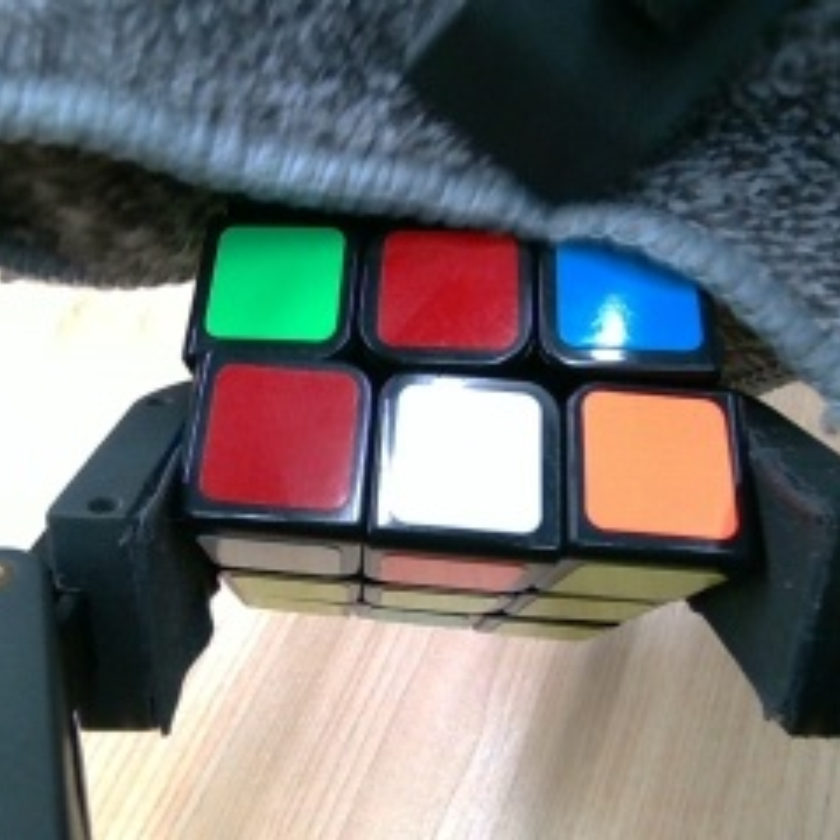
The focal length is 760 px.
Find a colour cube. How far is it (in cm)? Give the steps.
Location: (463, 453)
Endpoints: (199, 408), (743, 455)
Apparent size = sqrt((743 - 199)**2 + (455 - 408)**2) = 546 px
True size ~ 5.8 cm
Depth = focal length * true size / apparent size = 760 * 5.8 / 546 = 8.1 cm
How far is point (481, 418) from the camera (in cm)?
8.0
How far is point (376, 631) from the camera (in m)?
0.200
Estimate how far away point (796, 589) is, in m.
0.072
